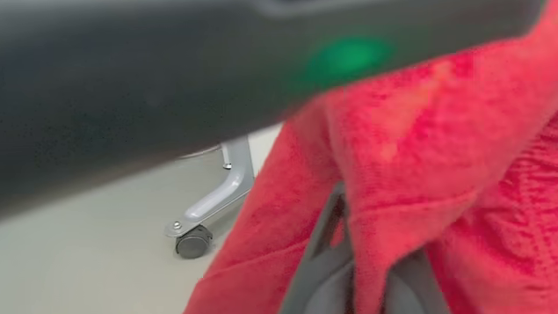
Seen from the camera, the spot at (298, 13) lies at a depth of 1.9 in.
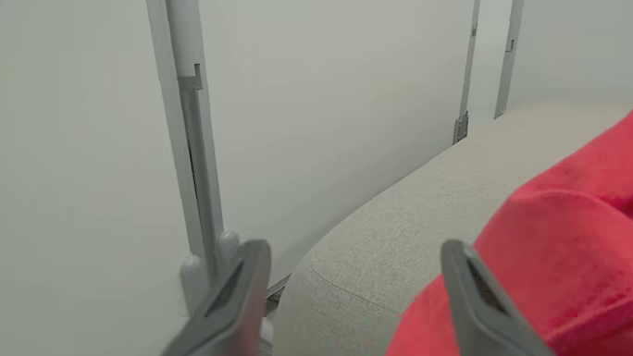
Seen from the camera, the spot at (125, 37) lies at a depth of 20.9 in.
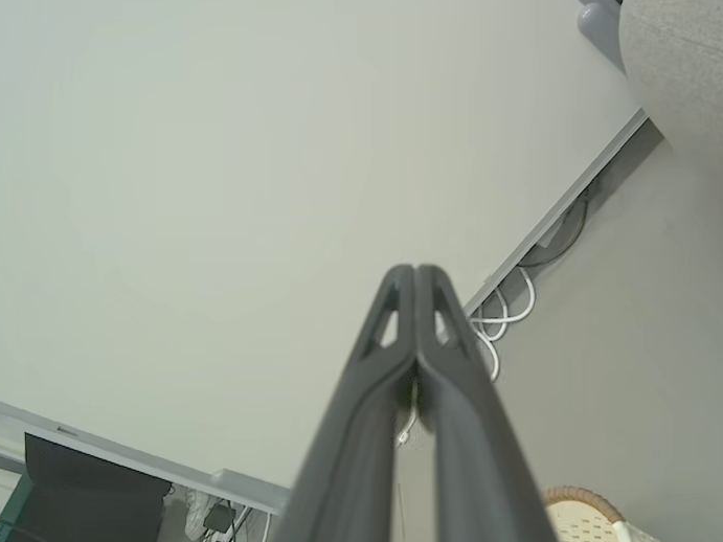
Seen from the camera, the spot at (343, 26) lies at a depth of 23.1 in.
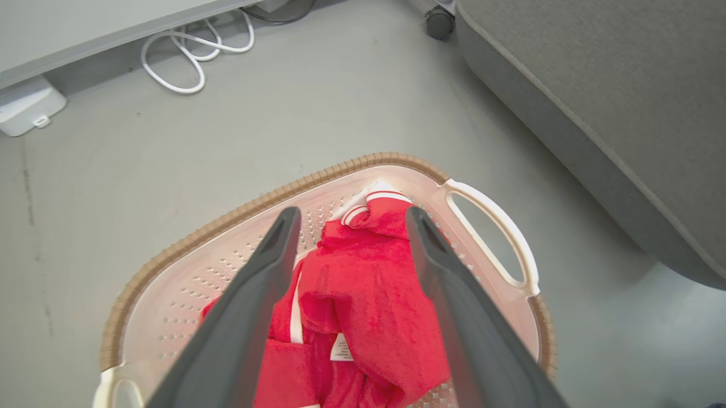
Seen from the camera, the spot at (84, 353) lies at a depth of 11.3 in.
